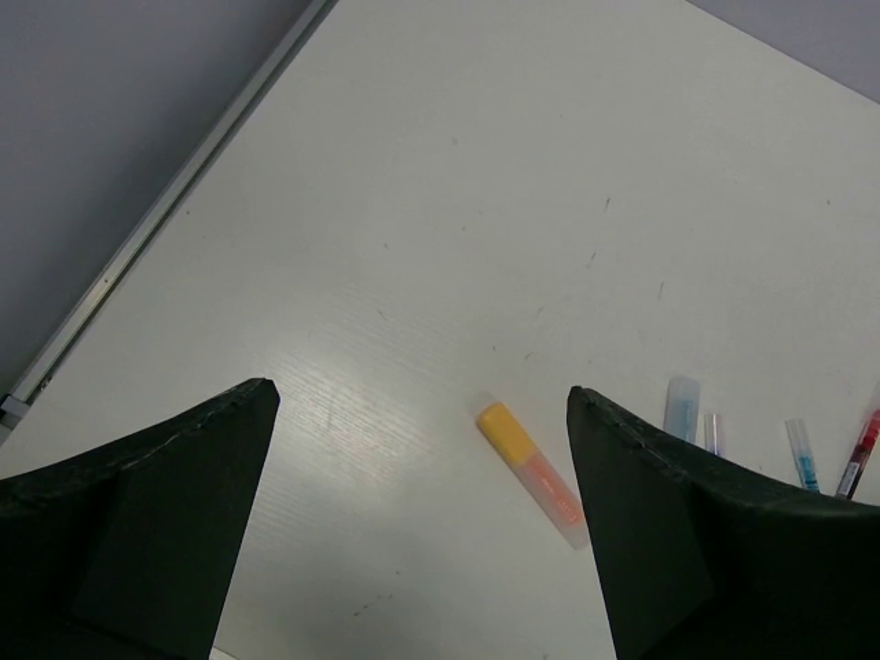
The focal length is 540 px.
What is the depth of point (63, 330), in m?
0.385
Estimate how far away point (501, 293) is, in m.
0.423
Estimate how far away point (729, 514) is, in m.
0.068
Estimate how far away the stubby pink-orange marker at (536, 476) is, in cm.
37.6
